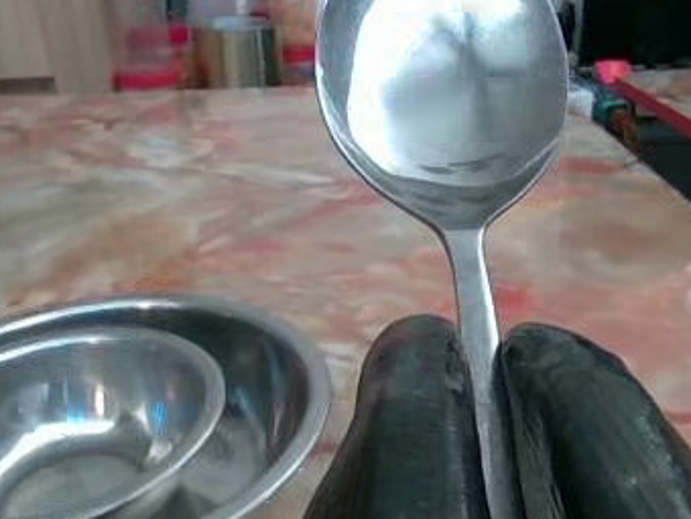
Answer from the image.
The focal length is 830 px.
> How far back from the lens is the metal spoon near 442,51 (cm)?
13.3 centimetres
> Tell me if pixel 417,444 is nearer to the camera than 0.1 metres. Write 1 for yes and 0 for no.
1
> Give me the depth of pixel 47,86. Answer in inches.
42.7 inches
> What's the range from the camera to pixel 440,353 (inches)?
3.3 inches
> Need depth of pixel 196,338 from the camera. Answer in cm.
32.1 centimetres
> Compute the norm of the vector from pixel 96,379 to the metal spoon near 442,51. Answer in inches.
8.7 inches
